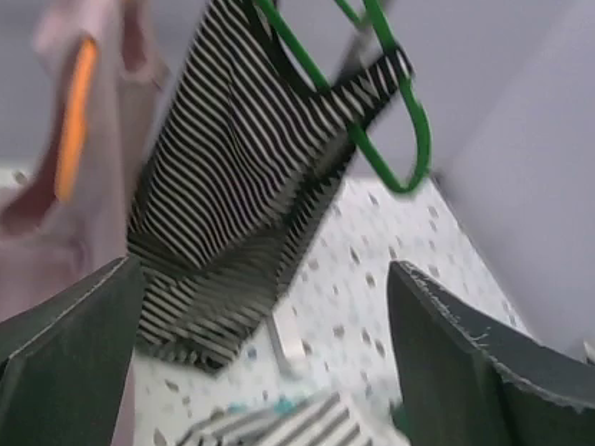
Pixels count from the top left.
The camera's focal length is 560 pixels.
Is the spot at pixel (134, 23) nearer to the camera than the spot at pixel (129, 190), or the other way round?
The spot at pixel (134, 23).
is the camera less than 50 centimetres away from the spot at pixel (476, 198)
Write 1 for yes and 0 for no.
0
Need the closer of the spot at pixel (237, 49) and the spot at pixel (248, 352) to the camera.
The spot at pixel (237, 49).
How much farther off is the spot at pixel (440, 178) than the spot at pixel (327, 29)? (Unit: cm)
38.2 centimetres.
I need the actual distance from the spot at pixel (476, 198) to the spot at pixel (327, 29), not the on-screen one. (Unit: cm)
48.9 centimetres.
